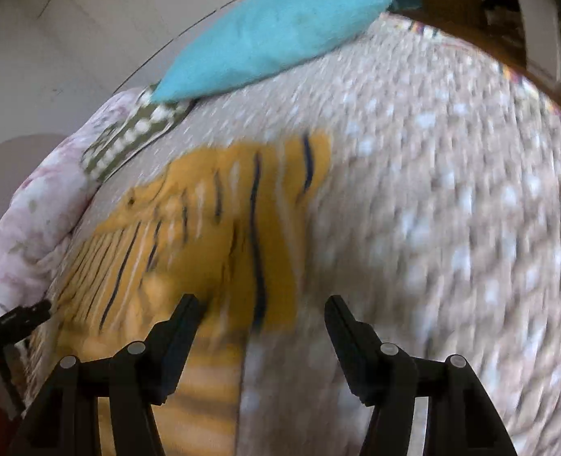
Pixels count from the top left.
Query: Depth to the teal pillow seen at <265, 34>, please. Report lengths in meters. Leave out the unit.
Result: 0.282
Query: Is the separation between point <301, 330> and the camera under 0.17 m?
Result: Yes
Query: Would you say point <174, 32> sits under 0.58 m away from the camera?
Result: No
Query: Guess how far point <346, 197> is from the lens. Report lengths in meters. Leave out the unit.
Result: 0.168
